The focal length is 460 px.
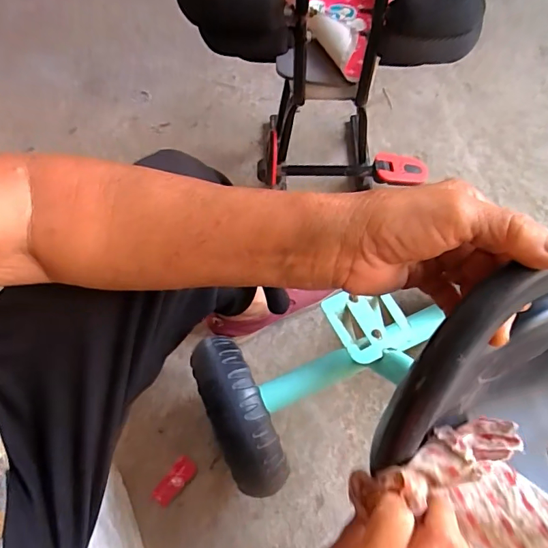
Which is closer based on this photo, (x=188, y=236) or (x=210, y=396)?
(x=188, y=236)

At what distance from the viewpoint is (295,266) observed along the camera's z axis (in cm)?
26.4

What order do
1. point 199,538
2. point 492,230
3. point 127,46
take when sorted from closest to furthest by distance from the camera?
point 492,230 < point 199,538 < point 127,46

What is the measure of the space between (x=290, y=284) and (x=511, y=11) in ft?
3.55

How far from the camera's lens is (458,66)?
97.7 cm

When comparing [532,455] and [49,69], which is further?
[49,69]

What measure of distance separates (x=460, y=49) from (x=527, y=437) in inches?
16.32

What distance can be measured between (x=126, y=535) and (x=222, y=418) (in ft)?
0.74

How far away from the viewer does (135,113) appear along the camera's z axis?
3.331 feet

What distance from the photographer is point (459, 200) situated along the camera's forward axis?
228 mm

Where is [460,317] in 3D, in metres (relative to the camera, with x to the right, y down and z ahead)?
(0.097, 0.022, 0.240)

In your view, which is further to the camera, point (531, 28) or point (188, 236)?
point (531, 28)

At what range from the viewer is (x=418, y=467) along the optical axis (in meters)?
0.30

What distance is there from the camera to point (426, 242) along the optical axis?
23.5cm

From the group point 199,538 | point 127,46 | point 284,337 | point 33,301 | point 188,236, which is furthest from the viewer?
point 127,46

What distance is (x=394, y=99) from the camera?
0.95 meters

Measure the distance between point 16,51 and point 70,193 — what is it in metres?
0.99

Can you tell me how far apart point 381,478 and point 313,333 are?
432 millimetres

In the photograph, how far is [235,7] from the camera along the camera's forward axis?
1.610ft

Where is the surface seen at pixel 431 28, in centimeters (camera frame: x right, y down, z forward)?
(16.9, -26.4, 49.7)

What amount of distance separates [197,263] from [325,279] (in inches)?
3.02

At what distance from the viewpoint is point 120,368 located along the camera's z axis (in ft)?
1.15

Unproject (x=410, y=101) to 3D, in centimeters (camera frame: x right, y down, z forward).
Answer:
(28.4, -35.7, 96.0)
